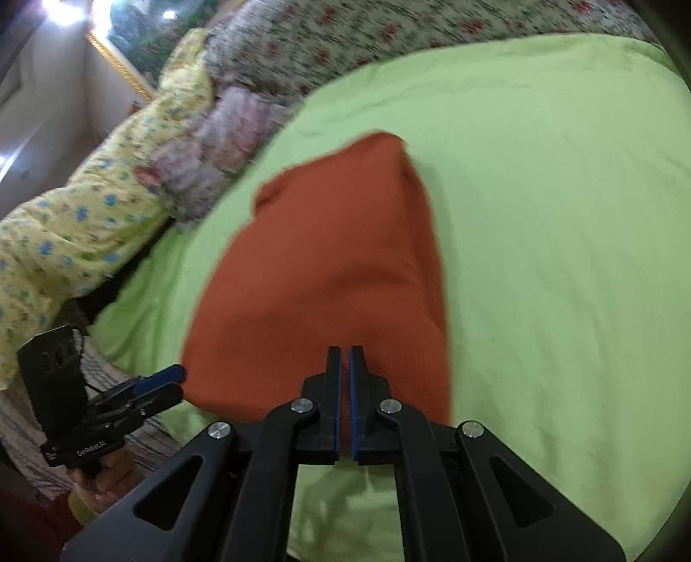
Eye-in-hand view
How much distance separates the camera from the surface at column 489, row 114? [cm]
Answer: Roughly 22.2 centimetres.
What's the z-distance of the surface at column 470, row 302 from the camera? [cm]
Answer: Roughly 14.6 centimetres.
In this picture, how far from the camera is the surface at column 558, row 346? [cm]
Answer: Roughly 10.2 centimetres.
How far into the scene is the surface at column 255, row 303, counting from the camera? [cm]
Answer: Roughly 17.7 centimetres.
